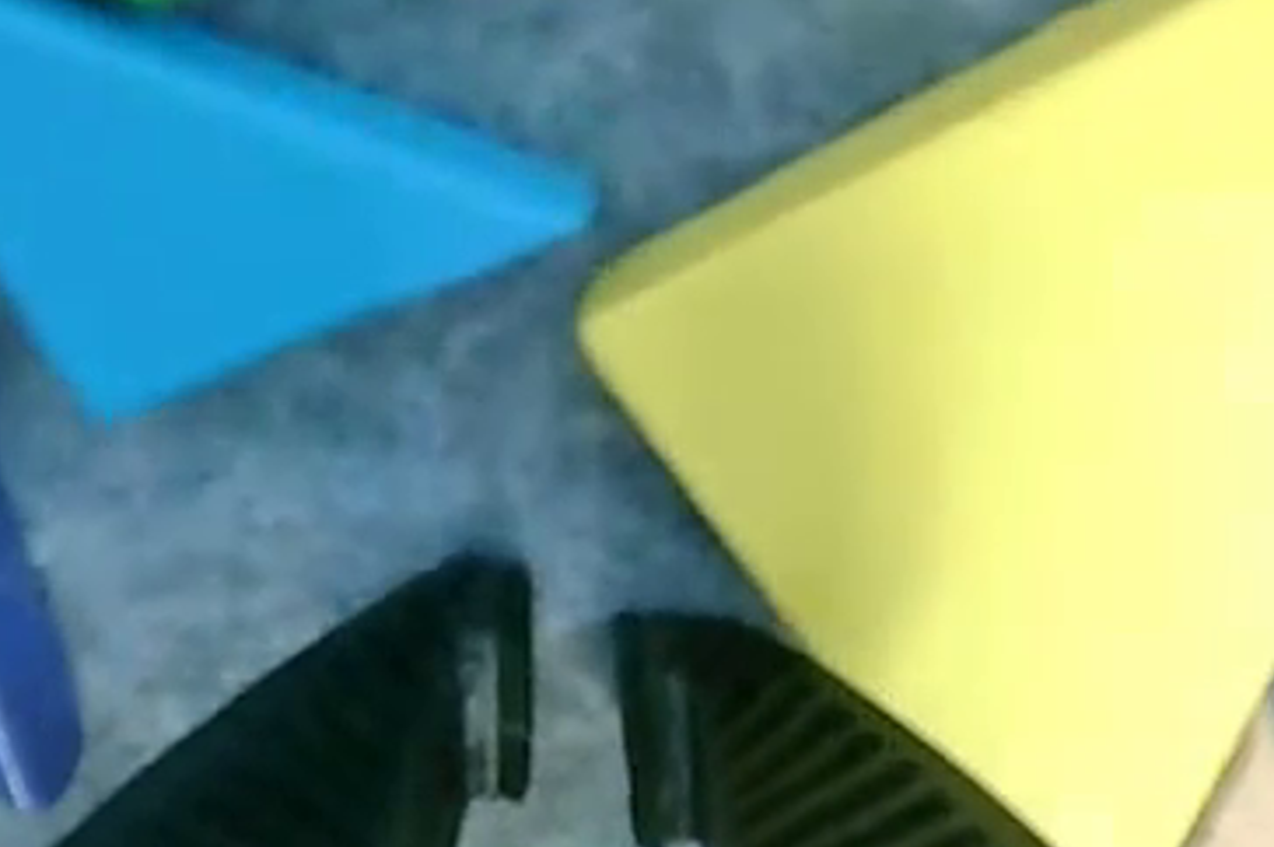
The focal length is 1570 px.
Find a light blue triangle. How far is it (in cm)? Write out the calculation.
Location: (183, 204)
Edge pixels: (73, 382), (202, 34)
Size in pixels = √((202 − 73)² + (382 − 34)²) = 371 px
Real size ≈ 2.6 cm
Depth = focal length × real size ÷ size in pixels = 1570 × 2.6 ÷ 371 = 11.0 cm
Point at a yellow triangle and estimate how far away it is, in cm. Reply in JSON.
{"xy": [1041, 379], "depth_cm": 10.7}
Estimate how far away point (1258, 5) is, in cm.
9.6
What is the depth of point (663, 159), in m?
0.110
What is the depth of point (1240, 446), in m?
0.108
